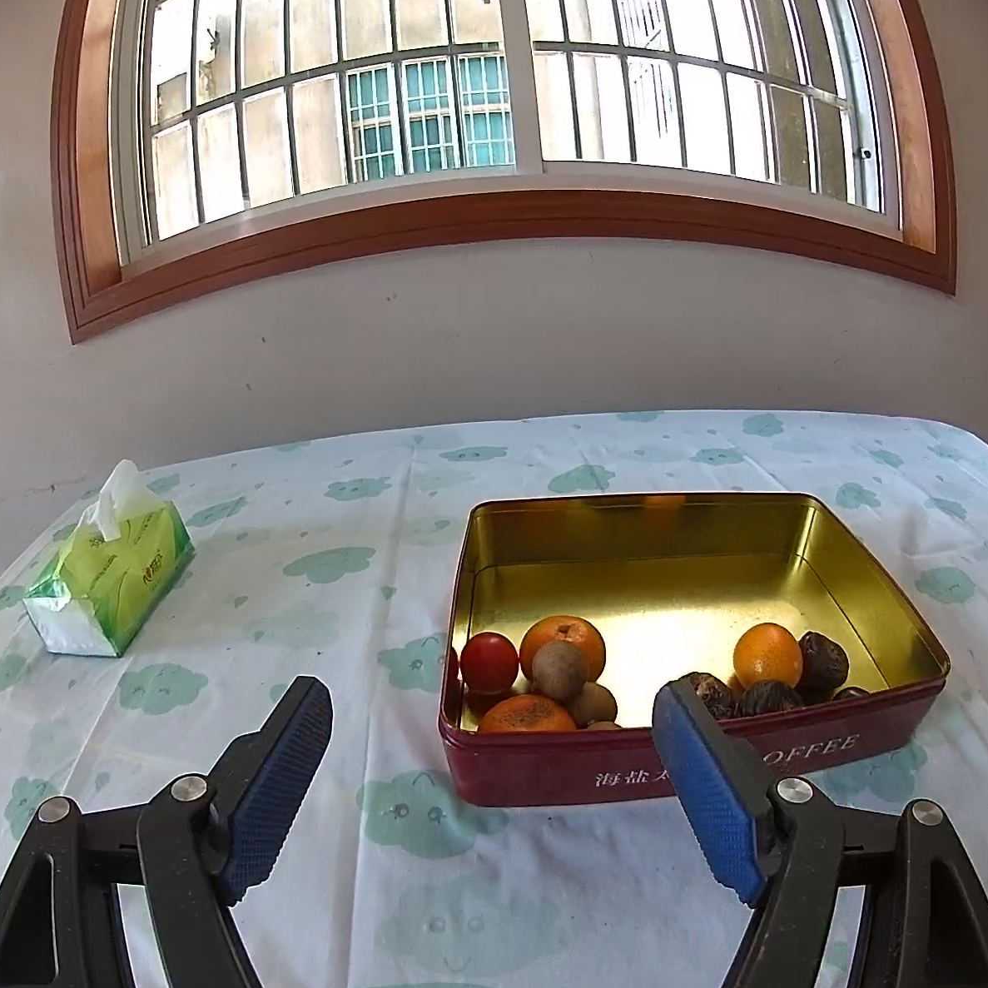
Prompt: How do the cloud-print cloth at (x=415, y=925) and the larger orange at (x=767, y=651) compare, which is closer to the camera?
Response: Between the larger orange at (x=767, y=651) and the cloud-print cloth at (x=415, y=925), the nearer to the camera turns out to be the cloud-print cloth.

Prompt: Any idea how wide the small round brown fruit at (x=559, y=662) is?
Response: The span of the small round brown fruit at (x=559, y=662) from edge to edge is 0.025 m.

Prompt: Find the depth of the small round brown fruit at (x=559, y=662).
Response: By my estimate, the small round brown fruit at (x=559, y=662) is 0.214 m from the camera.

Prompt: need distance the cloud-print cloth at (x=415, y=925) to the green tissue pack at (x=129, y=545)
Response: The distance of the cloud-print cloth at (x=415, y=925) from the green tissue pack at (x=129, y=545) is about 0.324 m.

